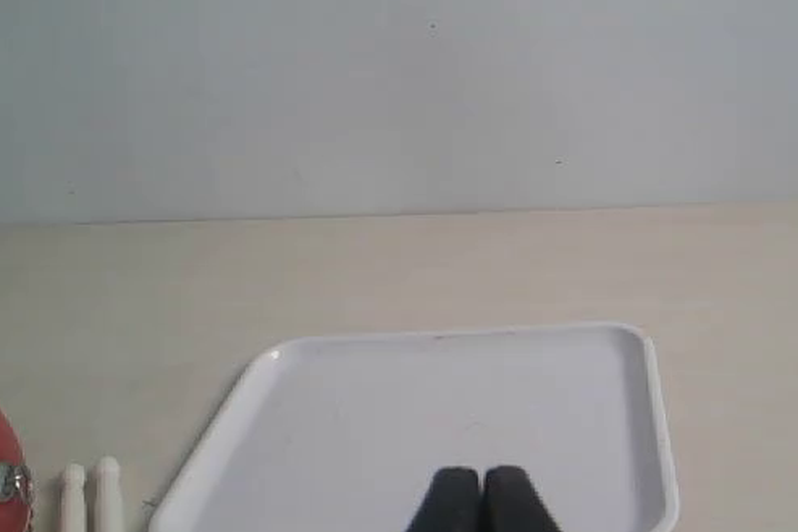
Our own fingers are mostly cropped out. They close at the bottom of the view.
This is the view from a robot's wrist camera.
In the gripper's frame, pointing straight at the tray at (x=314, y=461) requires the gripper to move down.
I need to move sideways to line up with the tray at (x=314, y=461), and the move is 8.7 cm to the left.
